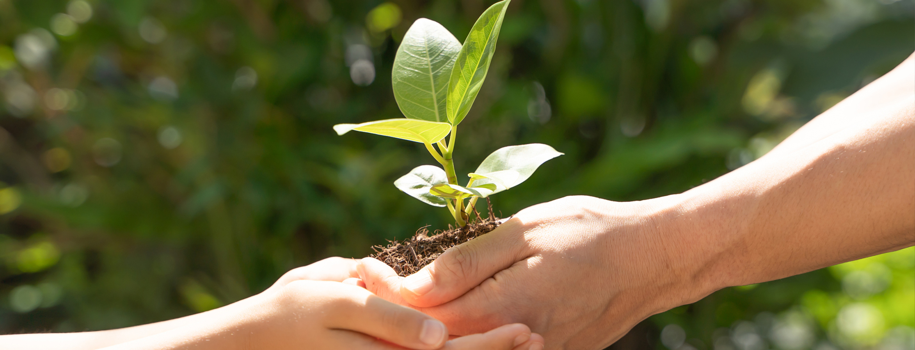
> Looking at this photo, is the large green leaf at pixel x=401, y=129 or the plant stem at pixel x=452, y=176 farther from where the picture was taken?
the plant stem
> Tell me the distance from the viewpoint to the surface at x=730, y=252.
31.1 centimeters
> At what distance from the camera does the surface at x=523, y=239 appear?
30.6 centimeters
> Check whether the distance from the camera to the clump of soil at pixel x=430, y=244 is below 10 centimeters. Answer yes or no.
no
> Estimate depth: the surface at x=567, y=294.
30.3 centimeters
